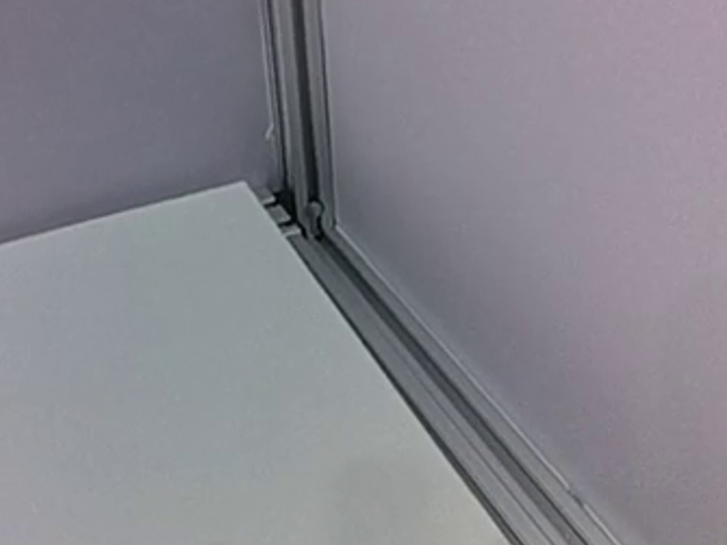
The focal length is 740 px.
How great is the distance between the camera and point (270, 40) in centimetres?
46.7

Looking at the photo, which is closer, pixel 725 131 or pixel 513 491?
pixel 725 131

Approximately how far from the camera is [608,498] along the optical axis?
272 mm

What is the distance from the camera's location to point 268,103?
494mm

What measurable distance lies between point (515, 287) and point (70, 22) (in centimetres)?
30.2

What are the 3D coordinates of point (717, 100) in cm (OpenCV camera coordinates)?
(10.2, -4.8, 19.2)

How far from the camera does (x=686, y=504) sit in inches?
9.15

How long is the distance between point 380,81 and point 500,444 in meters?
0.203

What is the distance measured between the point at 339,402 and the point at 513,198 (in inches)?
4.49

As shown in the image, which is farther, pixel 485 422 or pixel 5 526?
pixel 485 422

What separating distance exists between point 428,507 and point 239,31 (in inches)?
12.85

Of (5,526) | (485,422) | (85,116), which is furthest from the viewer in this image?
(85,116)

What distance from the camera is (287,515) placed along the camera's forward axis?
26.8cm

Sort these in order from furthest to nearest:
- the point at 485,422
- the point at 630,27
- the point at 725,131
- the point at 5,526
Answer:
the point at 485,422, the point at 5,526, the point at 630,27, the point at 725,131

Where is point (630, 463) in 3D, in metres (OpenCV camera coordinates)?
(0.100, 0.071, 0.259)

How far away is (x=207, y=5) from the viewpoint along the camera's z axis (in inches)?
17.35

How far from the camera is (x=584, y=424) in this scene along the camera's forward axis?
0.284 metres

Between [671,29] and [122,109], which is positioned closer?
[671,29]

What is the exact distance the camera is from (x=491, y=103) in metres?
0.301

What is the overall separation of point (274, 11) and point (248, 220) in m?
0.136

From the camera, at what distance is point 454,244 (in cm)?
35.9

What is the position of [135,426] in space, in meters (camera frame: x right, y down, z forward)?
(-0.098, 0.067, 0.306)

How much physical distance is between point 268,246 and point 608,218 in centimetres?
22.5
